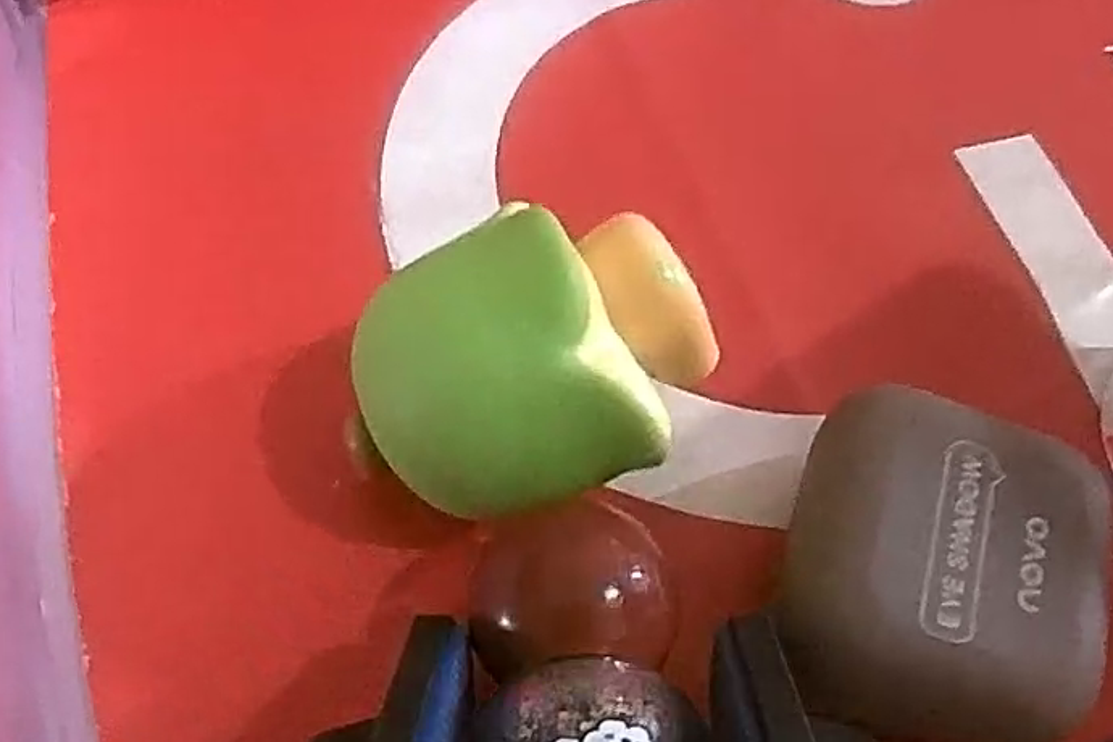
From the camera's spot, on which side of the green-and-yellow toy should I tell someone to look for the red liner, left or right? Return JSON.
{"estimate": "left"}
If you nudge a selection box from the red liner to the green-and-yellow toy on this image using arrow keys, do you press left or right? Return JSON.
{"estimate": "right"}
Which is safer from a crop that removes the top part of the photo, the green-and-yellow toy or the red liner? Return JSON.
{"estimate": "the green-and-yellow toy"}
